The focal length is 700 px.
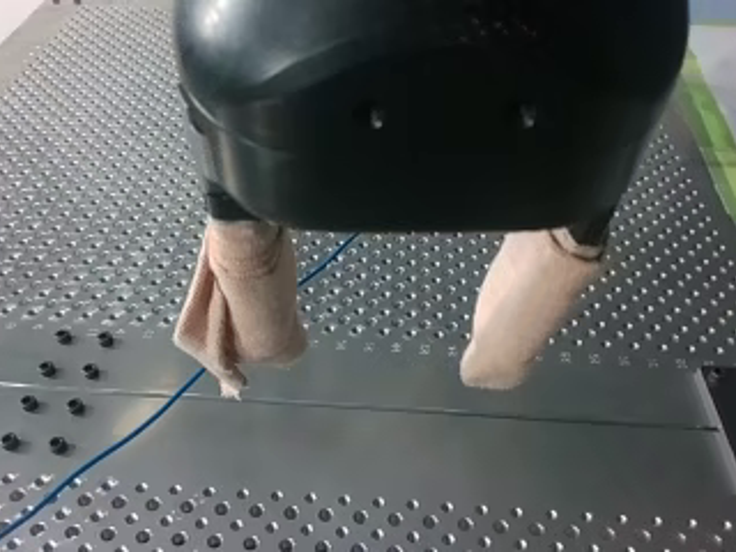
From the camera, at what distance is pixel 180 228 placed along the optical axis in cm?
59.4

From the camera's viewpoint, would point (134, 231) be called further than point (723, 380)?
Yes

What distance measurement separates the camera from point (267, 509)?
399mm

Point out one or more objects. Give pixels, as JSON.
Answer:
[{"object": "blue cable", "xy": [157, 410]}]

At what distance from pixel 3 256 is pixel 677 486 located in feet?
1.699

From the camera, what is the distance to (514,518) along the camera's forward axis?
0.401 meters

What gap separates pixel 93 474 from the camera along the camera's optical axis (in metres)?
0.410

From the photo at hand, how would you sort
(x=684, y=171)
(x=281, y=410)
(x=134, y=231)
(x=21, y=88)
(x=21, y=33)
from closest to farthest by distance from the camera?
1. (x=281, y=410)
2. (x=134, y=231)
3. (x=684, y=171)
4. (x=21, y=88)
5. (x=21, y=33)

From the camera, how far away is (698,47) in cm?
90.8

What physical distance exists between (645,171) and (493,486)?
0.397m

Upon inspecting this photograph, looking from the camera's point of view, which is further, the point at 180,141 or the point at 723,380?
the point at 180,141

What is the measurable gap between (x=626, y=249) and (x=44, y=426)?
0.463 m

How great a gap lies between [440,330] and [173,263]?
0.220 m

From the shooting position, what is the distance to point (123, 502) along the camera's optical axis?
403 mm

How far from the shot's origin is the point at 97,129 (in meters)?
0.710

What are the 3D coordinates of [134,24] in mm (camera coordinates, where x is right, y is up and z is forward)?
(-303, 327, 914)

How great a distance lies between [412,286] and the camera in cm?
54.8

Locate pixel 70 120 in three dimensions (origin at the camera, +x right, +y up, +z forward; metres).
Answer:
(-0.307, 0.160, 0.721)
